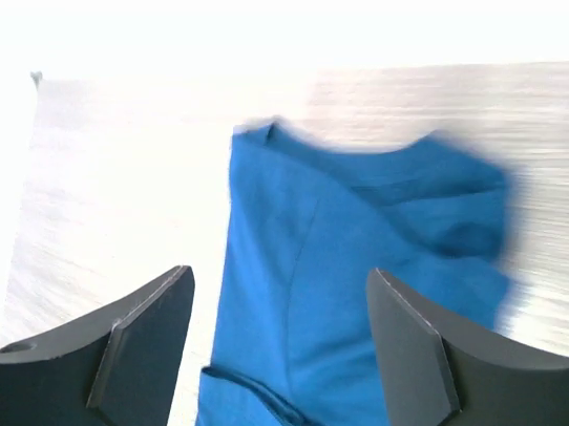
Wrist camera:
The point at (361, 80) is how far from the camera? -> It's roughly 310 mm from the lens.
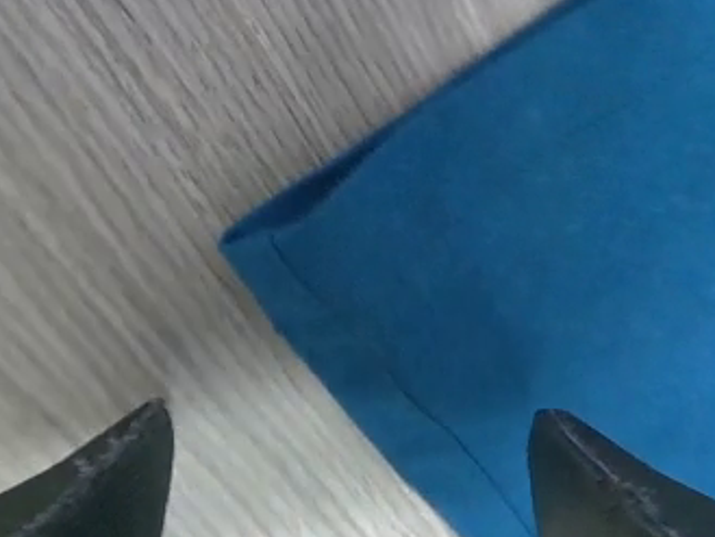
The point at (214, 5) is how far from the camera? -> It's roughly 134 mm from the lens.
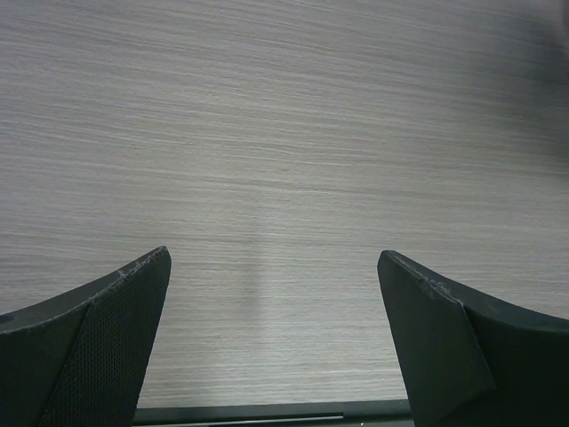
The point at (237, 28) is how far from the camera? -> It's roughly 436 mm from the lens.
